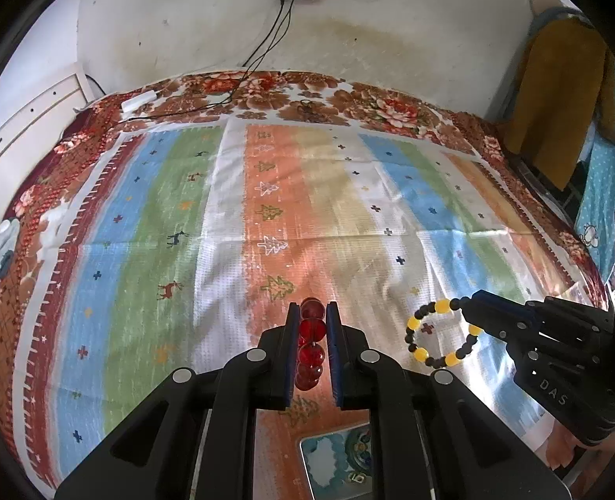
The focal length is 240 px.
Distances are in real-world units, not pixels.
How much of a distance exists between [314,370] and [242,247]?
24.3 centimetres

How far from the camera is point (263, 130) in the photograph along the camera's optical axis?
559mm

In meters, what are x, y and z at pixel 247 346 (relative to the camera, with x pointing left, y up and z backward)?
(0.065, -0.105, -0.243)

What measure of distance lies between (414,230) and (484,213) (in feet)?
1.01

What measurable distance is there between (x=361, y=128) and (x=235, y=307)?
0.66 meters

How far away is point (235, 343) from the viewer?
242 millimetres

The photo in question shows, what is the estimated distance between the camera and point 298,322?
0.11 meters

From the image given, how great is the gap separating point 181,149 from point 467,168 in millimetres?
897

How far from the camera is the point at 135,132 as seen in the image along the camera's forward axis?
50.4cm

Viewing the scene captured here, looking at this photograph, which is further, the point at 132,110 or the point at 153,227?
the point at 132,110

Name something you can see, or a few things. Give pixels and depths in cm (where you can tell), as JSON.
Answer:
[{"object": "mustard garment", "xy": [559, 92]}, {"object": "white adapter", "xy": [138, 100], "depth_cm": 59.4}, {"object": "floral bedspread", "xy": [308, 96], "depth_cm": 73.6}, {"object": "metal-rimmed tray", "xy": [304, 456], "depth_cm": 17.2}, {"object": "red bead bracelet", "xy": [311, 346]}, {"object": "striped cloth", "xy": [328, 213], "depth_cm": 39.8}]

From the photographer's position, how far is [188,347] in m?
0.23

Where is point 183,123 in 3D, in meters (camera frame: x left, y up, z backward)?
(0.355, 0.358, -0.550)

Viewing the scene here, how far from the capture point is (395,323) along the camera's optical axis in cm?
29.0

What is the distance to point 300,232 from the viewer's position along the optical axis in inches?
14.32

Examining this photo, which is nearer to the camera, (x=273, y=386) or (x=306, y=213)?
(x=273, y=386)

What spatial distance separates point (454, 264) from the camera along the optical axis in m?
0.37

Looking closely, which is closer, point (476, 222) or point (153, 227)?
point (153, 227)
